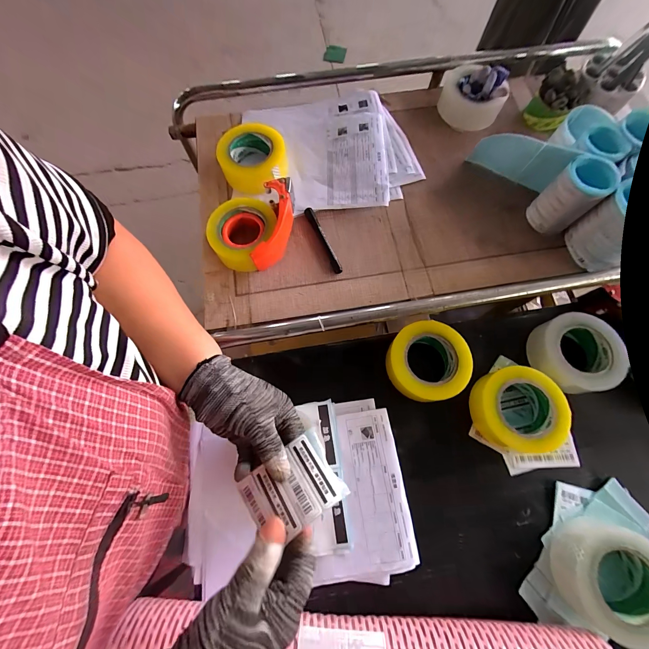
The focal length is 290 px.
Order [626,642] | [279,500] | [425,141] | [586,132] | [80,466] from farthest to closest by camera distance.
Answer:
[425,141]
[586,132]
[626,642]
[279,500]
[80,466]

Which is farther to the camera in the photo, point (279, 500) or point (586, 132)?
point (586, 132)

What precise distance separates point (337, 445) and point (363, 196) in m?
0.439

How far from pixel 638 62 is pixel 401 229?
0.496 m

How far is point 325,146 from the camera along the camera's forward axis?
1.920 ft

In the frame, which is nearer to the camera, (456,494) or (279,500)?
(279,500)

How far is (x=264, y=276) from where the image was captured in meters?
0.520

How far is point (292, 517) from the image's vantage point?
26.5 centimetres

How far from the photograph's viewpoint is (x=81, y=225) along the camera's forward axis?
0.866ft

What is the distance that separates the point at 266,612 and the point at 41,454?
0.197 m

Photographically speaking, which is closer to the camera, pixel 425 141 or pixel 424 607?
pixel 424 607

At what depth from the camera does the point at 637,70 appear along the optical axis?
533mm

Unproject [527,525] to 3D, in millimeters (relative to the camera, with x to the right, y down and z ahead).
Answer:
(295, 292, 427)

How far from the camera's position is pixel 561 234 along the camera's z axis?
543mm

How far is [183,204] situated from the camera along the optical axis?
177.4 cm

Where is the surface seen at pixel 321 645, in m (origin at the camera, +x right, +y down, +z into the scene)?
(-0.004, 0.366, 0.332)

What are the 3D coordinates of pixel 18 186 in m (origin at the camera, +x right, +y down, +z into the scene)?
(-0.212, -0.096, 0.204)

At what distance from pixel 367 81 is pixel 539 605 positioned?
3.080ft

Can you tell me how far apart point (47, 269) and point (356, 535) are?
1.529 feet

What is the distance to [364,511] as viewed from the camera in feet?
1.398

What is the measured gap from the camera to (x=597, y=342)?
1.571 ft

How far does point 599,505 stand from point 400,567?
307 mm

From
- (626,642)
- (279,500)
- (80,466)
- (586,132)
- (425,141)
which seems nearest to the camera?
(80,466)
